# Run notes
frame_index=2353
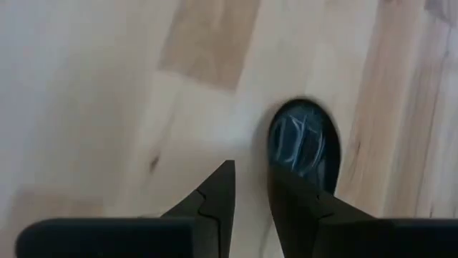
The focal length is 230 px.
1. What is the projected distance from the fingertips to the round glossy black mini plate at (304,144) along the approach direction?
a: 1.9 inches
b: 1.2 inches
b
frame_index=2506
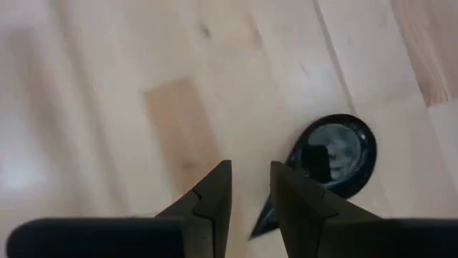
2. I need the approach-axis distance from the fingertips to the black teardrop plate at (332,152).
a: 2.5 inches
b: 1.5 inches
b
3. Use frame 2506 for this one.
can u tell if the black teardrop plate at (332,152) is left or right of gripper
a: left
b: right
b
